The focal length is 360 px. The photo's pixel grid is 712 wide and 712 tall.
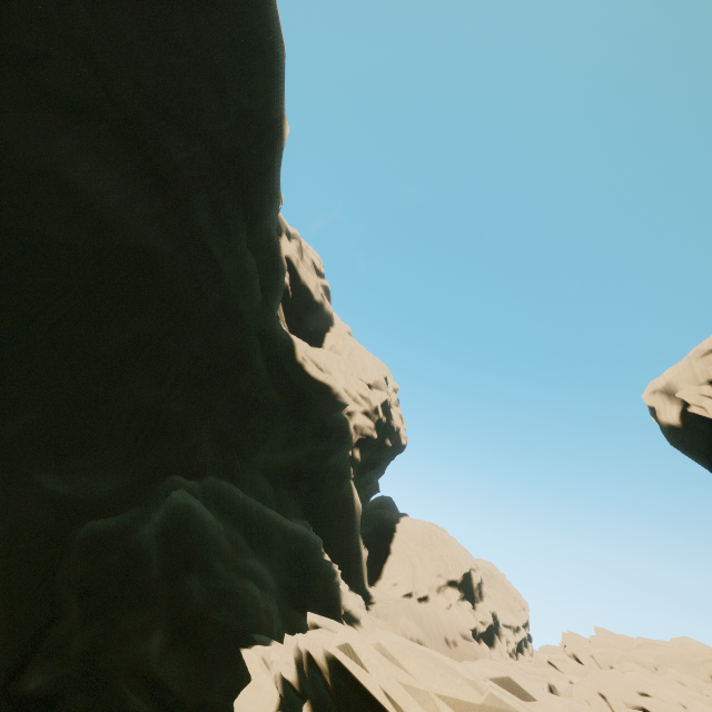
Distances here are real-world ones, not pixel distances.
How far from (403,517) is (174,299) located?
1791 inches

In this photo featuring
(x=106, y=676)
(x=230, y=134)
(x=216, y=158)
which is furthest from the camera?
(x=230, y=134)

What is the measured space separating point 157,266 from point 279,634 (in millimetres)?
17231

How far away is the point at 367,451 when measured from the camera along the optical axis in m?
46.9

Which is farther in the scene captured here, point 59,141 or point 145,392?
point 145,392

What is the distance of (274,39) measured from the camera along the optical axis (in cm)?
1905

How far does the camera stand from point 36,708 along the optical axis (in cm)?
1059

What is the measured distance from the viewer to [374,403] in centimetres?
4609

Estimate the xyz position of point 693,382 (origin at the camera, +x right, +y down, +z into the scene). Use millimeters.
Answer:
(19191, 1486, 20234)

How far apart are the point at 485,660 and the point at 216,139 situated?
32174 millimetres

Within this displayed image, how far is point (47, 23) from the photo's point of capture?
11.2 metres

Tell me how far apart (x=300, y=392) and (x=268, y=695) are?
2169 cm

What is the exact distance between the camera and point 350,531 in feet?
117

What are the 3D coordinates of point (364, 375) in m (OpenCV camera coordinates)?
(1.18, 2.75, 50.34)

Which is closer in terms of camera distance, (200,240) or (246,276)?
(200,240)

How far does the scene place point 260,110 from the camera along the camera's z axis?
19.7 meters

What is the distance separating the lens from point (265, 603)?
46.0 feet

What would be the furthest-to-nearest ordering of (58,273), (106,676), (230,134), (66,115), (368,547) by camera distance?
(368,547) > (230,134) > (58,273) > (66,115) > (106,676)

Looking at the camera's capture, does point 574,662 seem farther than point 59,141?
Yes

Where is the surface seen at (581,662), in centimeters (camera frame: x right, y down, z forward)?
(1082, 1472, 1709)

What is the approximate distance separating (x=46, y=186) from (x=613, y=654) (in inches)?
1214

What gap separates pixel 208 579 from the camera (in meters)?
12.5

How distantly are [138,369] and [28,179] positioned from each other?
7.79 m
